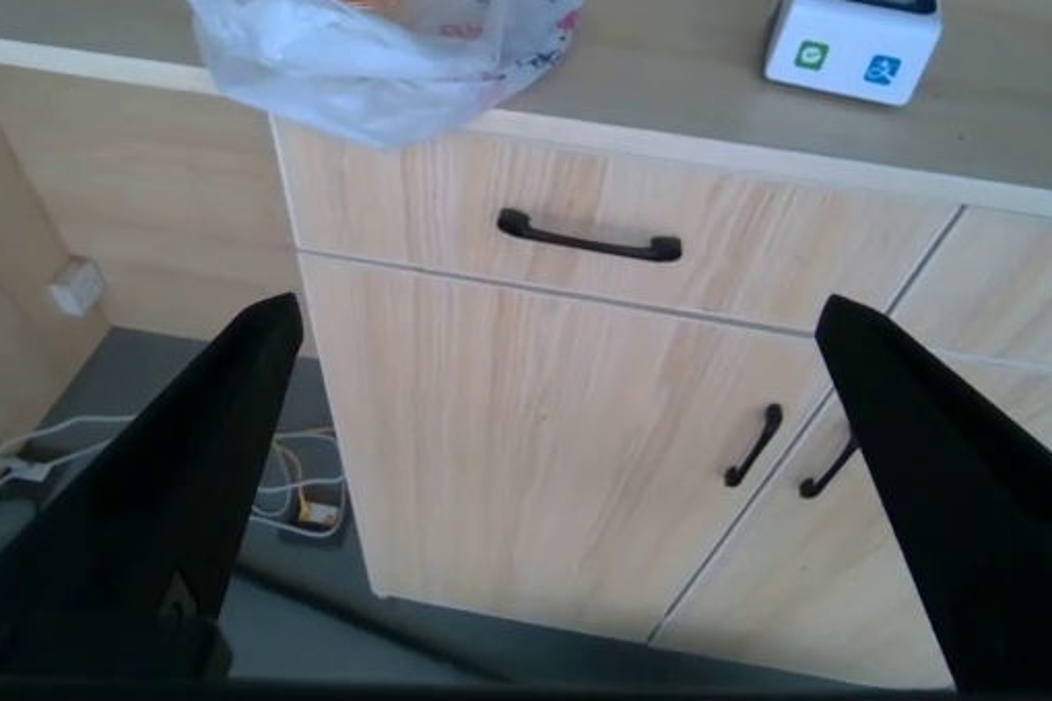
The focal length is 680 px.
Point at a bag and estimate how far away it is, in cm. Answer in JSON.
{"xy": [384, 73], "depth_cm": 36.4}
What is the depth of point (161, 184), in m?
1.138
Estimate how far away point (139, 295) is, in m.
1.365
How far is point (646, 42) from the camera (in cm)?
47.7
